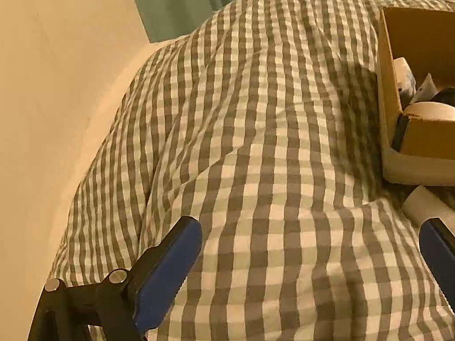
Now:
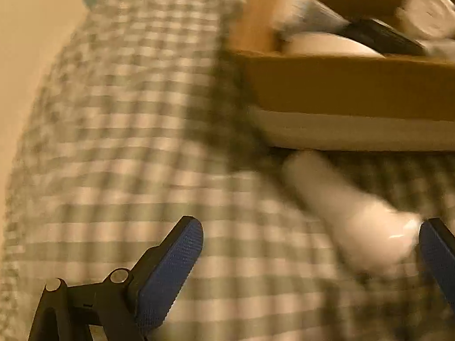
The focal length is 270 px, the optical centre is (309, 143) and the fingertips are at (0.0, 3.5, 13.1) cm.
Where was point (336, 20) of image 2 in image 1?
[434, 89]
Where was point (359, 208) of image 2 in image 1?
out of view
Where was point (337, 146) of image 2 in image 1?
[440, 182]
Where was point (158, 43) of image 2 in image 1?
[286, 88]
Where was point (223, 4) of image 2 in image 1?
[331, 61]
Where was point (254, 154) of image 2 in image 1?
[378, 187]
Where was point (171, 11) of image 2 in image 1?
[288, 60]
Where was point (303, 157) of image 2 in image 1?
[417, 190]
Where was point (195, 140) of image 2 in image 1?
[344, 173]
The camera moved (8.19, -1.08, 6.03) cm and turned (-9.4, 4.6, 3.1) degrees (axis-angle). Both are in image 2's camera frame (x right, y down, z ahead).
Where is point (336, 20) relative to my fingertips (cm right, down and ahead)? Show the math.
In image 1: (434, 89)
Lens distortion: too large to triangulate
Estimated depth ~ 18.9 cm
Right of the camera ~ 2.0 cm
Down from the camera ~ -9.3 cm
Offset = (right, down, depth) - fingertips = (2.0, -9.3, 18.9) - (0.0, 3.5, 13.1) = (2.0, -12.8, 5.8) cm
Between the fingers? no
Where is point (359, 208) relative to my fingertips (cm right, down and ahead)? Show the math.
In image 1: out of view, so can't triangulate
Estimated depth ~ 16.1 cm
Right of the camera ~ 3.1 cm
Down from the camera ~ 4.0 cm
Offset = (right, down, depth) - fingertips = (3.1, 4.0, 16.1) - (0.0, 3.5, 13.1) = (3.1, 0.5, 3.0) cm
Between the fingers? no
